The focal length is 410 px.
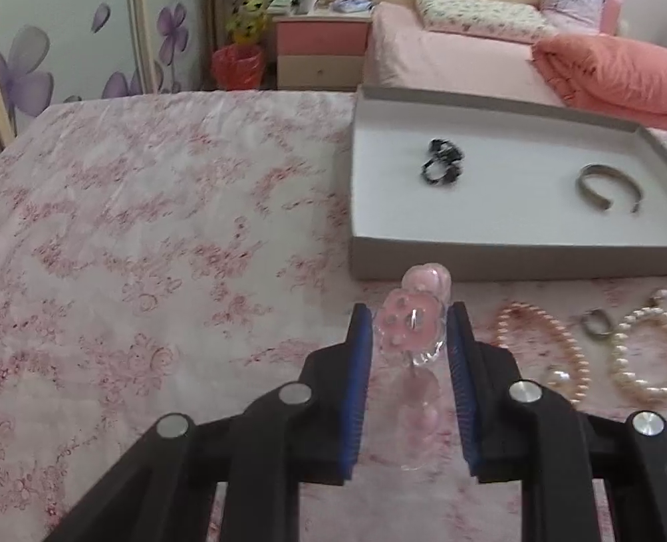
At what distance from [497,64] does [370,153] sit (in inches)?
50.83

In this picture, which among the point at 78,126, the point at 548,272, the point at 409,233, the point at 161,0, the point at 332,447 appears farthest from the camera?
the point at 161,0

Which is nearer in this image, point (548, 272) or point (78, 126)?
point (548, 272)

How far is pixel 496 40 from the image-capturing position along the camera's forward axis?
4.853 feet

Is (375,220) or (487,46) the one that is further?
(487,46)

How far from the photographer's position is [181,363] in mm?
205

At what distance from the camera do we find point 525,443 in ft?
0.21

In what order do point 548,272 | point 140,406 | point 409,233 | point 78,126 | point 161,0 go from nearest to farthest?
point 140,406 < point 548,272 < point 409,233 < point 78,126 < point 161,0

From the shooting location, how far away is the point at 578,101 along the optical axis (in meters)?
1.03

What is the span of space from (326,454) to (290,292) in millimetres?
171

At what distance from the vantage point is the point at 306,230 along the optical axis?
27.2cm

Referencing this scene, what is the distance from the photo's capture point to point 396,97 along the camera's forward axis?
35.6 cm

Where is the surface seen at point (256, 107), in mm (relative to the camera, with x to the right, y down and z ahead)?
(-84, -164, 393)

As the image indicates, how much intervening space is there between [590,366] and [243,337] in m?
0.19

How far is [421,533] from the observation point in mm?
148

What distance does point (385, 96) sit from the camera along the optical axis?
356mm

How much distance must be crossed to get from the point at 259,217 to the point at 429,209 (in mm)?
121

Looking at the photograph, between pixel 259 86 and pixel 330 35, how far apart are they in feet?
1.39

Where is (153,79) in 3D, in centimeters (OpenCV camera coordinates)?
(-73.5, -70.0, 135.6)

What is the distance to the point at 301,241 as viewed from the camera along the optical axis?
26.5 centimetres

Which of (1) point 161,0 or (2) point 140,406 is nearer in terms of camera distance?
(2) point 140,406

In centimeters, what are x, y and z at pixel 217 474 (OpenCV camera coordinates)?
(-2.4, 4.0, 7.1)

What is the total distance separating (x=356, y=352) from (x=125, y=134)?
37.8 centimetres
